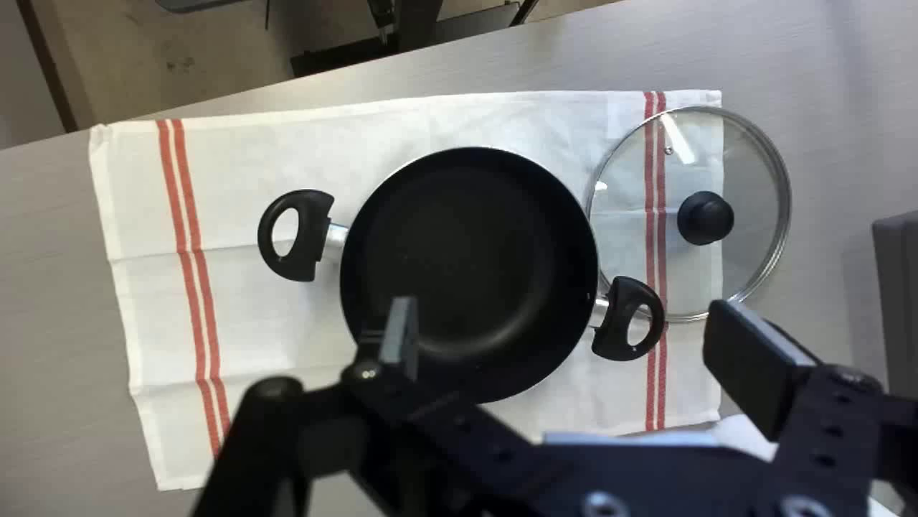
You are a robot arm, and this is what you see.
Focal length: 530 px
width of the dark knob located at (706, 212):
5.8 cm.
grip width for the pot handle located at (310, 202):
5.8 cm.
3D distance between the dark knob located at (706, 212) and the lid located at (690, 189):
3.9 cm.
